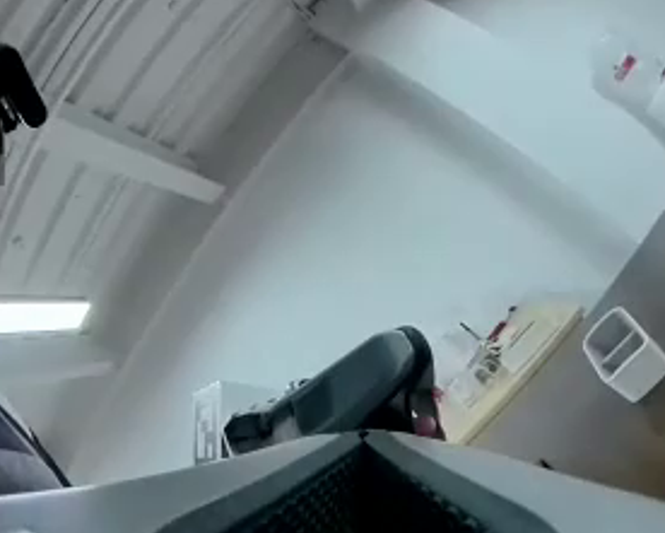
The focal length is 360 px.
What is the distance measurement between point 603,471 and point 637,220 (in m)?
1.66

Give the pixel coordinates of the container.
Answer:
(627, 353)

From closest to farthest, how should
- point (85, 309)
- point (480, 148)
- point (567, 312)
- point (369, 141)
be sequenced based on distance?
point (567, 312), point (85, 309), point (480, 148), point (369, 141)

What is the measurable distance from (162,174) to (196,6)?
93.3 cm

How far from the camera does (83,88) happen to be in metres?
1.51

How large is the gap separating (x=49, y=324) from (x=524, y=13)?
3.30 meters

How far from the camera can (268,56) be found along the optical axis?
7.367 feet

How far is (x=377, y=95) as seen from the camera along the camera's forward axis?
220.1cm

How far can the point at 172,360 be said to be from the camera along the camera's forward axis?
2.65m

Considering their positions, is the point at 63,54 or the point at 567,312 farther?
the point at 63,54

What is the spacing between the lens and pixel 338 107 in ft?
7.49

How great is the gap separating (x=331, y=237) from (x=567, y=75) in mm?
1806

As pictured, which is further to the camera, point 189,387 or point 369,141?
point 189,387

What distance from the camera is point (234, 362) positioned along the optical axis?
246.7 centimetres

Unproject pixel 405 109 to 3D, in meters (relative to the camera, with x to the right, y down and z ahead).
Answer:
(0.449, -0.984, 2.133)

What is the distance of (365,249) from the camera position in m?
2.19

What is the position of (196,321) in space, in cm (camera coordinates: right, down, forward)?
(-98.9, 40.2, 258.1)

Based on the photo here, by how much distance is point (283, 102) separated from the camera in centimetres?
232.4
